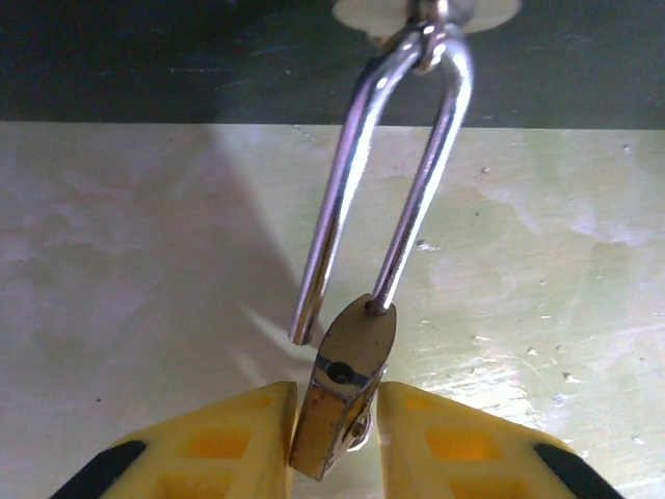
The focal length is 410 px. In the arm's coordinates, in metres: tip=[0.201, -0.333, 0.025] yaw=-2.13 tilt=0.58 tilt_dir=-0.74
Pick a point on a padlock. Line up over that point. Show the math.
Padlock: pixel (348, 364)
Where the gripper would land: (337, 376)
Gap right in the picture ≈ 0.000 m
Gap up in the picture ≈ 0.008 m
Picture right, in the arm's axes = (cos(yaw), sin(yaw)) = (cos(-2.13), sin(-2.13)) = (-0.531, -0.848)
Picture up, in the arm's axes = (-sin(yaw), cos(yaw)) = (0.848, -0.531)
Move = gap right · picture right + gap up · picture up = 0.000 · (-0.531, -0.848) + 0.008 · (0.848, -0.531) = (0.007, -0.004) m
New position = tip + move = (0.201, -0.333) + (0.007, -0.004) = (0.208, -0.337) m
Length of the move = √(0.007² + (-0.004)²) = 0.008 m
Lined up before the move (within 0.02 m)? 0.008 < 0.02, so yes
